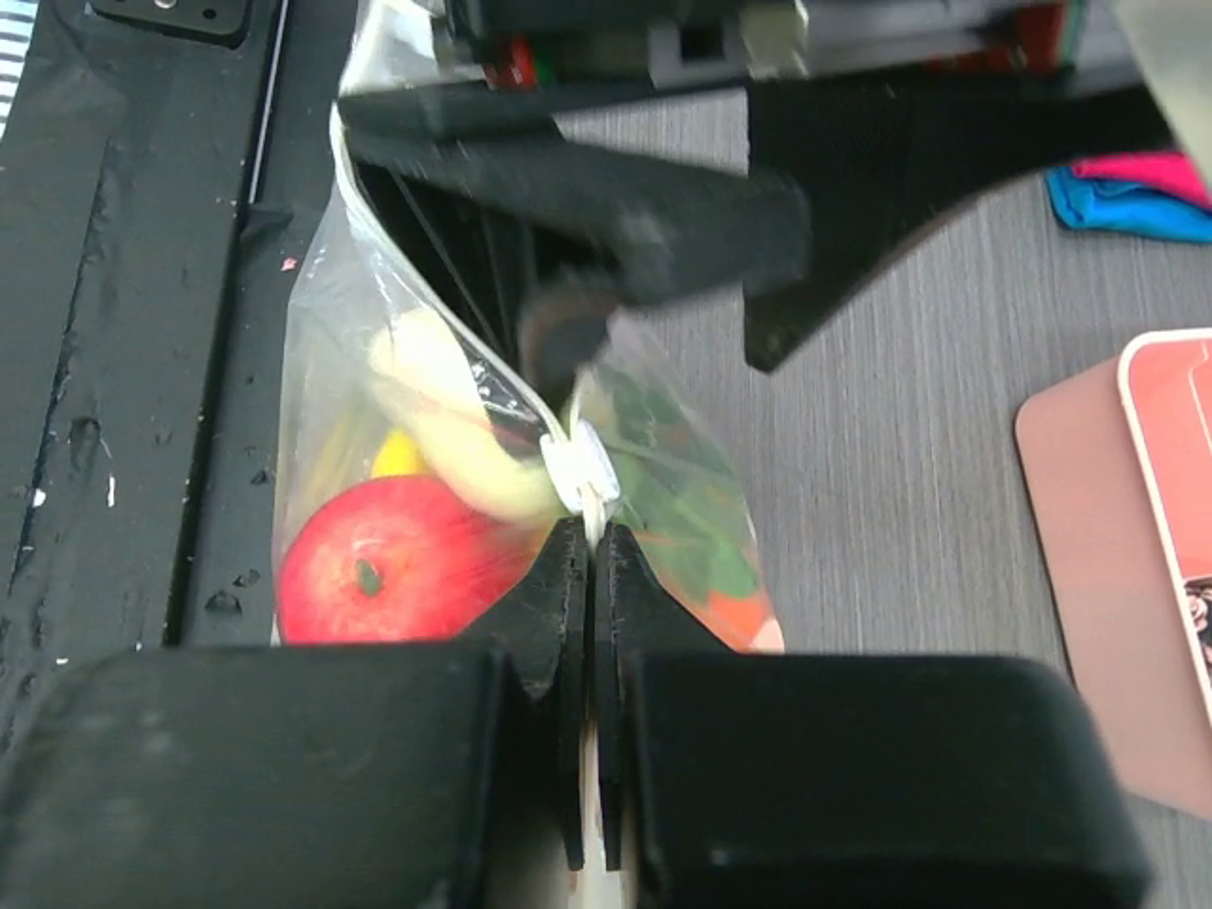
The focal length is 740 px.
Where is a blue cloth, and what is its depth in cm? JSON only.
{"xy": [1122, 207], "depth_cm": 44.8}
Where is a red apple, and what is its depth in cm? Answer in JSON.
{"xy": [392, 563], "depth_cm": 19.3}
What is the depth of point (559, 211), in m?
0.075
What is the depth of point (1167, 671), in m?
0.336
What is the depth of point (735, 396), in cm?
39.1
